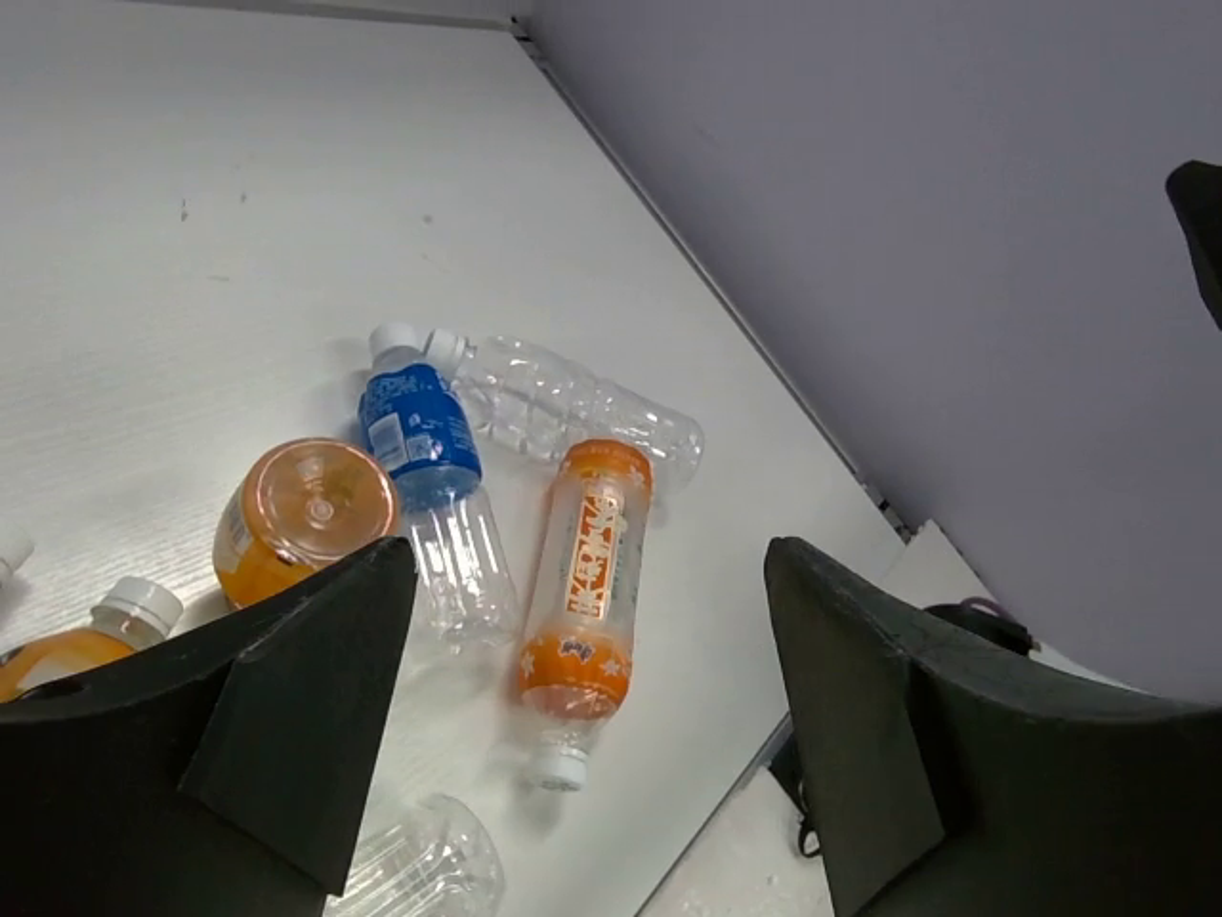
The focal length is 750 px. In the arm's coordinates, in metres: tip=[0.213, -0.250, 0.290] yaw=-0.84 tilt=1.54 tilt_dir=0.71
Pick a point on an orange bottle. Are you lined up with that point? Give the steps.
Orange bottle: pixel (316, 497)
Where the gripper would land if lowered straight down: (279, 818)
Gap right in the image ≈ -0.035 m (measured in the arm's xy plane; from this camera angle, the point appears right of the landing spot)
Gap up in the image ≈ 0.099 m
Image right, in the arm's axes = (cos(yaw), sin(yaw)) = (cos(-0.84), sin(-0.84)) = (0.667, -0.745)
Image up, in the arm's axes = (-sin(yaw), cos(yaw)) = (0.745, 0.667)
Move = gap right · image right + gap up · image up = -0.035 · (0.667, -0.745) + 0.099 · (0.745, 0.667) = (0.050, 0.092) m
Goal = tip + move = (0.213, -0.250) + (0.050, 0.092) = (0.263, -0.158) m
Distance to move = √(0.050² + 0.092²) = 0.105 m
Lined up (within 0.02 m)? 0.105 ≥ 0.02, so no
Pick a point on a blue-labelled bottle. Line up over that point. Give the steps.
Blue-labelled bottle: pixel (413, 421)
Where the gripper would land if lowered straight down: (279, 818)
Gap right in the image ≈ 0.009 m
Gap up in the image ≈ 0.197 m
Image right, in the arm's axes = (cos(yaw), sin(yaw)) = (cos(-0.84), sin(-0.84)) = (0.667, -0.745)
Image up, in the arm's axes = (-sin(yaw), cos(yaw)) = (0.745, 0.667)
Move = gap right · image right + gap up · image up = 0.009 · (0.667, -0.745) + 0.197 · (0.745, 0.667) = (0.153, 0.125) m
Goal = tip + move = (0.213, -0.250) + (0.153, 0.125) = (0.366, -0.125) m
Distance to move = √(0.153² + 0.125²) = 0.198 m
Lined up to begin with (within 0.02 m)? 0.198 ≥ 0.02, so no
